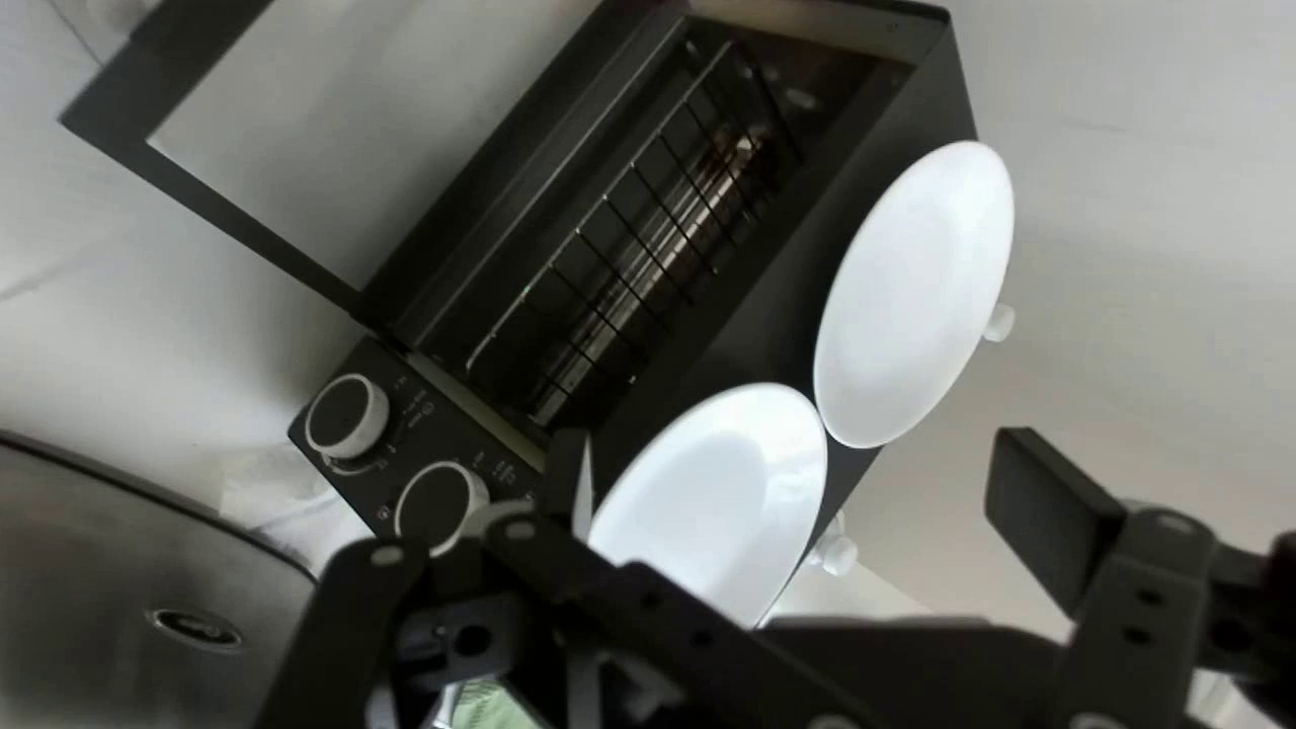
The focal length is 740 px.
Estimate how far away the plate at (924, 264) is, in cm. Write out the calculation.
Actual size ≈ 16.5 cm
Edge pixels: (836, 440), (992, 149)
Apparent size = √((992 − 836)² + (440 − 149)²) = 330 px
Depth = focal length × actual size / apparent size = 740 × 16.5 / 330 = 37.0 cm
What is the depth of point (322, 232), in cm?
39.1
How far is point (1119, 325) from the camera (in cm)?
100.5
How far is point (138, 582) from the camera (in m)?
0.31
